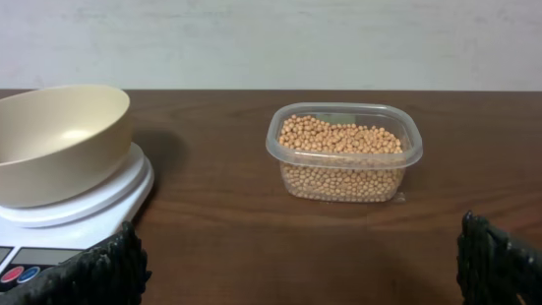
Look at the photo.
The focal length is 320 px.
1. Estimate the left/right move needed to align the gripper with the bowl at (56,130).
Left 28.6 cm
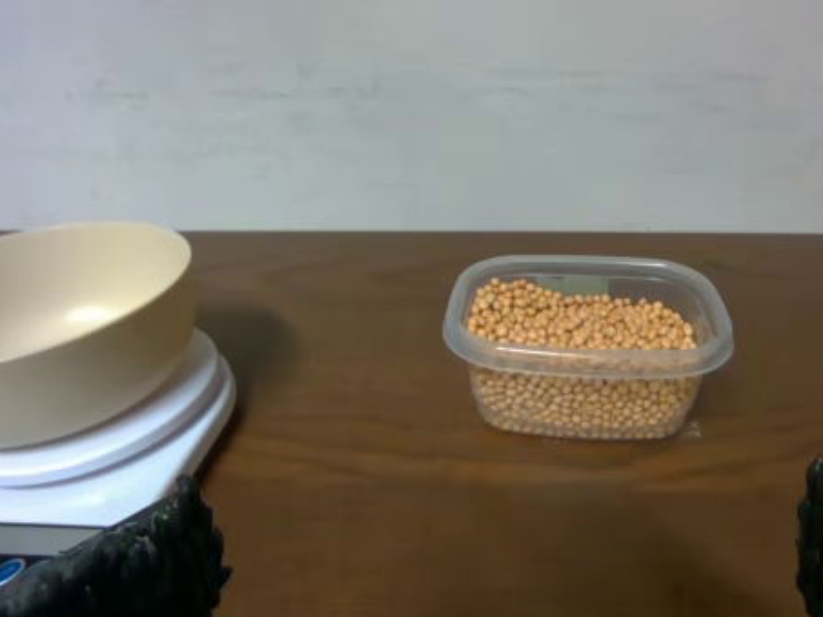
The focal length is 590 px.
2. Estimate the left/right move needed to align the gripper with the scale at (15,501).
Left 23.5 cm
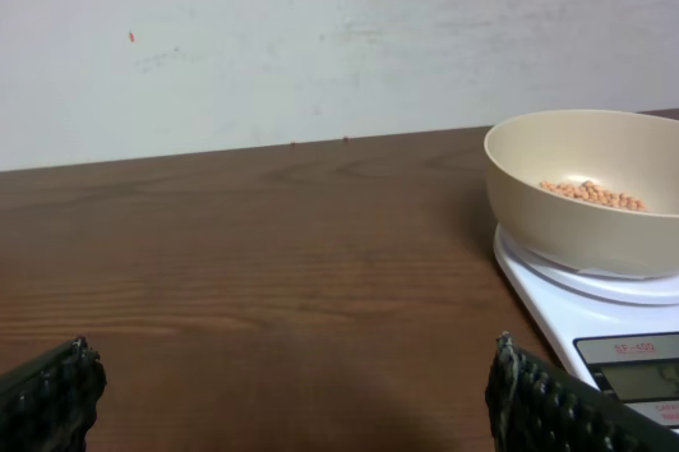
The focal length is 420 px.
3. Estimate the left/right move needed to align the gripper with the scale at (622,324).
Right 20.4 cm
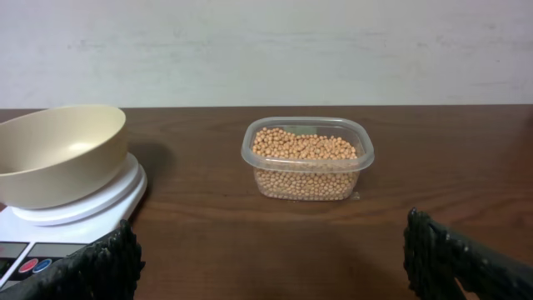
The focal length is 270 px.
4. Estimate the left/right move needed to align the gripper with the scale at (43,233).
Left 23.7 cm
